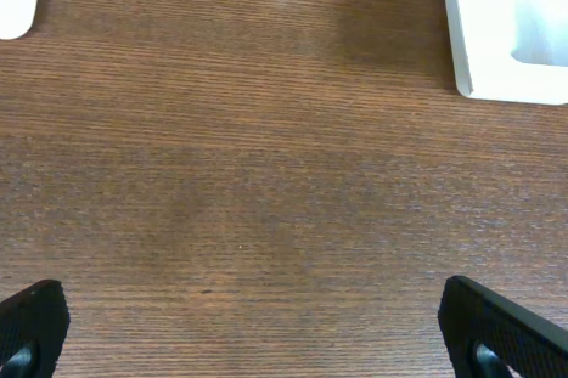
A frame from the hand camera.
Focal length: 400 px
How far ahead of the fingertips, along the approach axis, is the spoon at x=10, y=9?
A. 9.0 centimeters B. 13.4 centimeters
B.
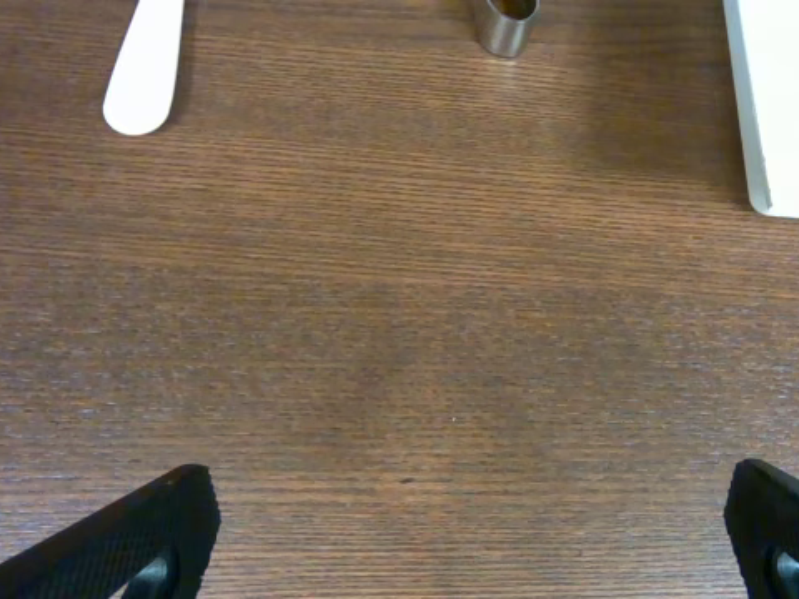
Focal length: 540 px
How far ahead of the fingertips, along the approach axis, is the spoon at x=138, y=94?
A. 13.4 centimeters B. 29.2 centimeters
A.
